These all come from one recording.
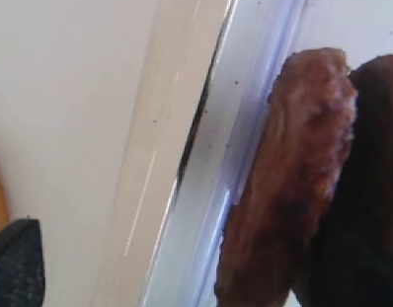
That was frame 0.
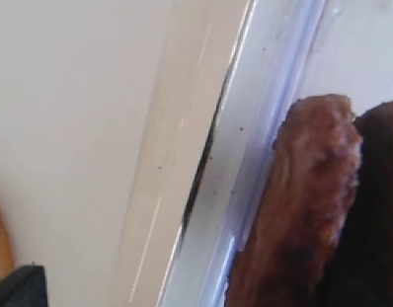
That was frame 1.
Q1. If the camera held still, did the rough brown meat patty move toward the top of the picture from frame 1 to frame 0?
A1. yes

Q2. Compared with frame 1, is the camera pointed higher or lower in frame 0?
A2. lower

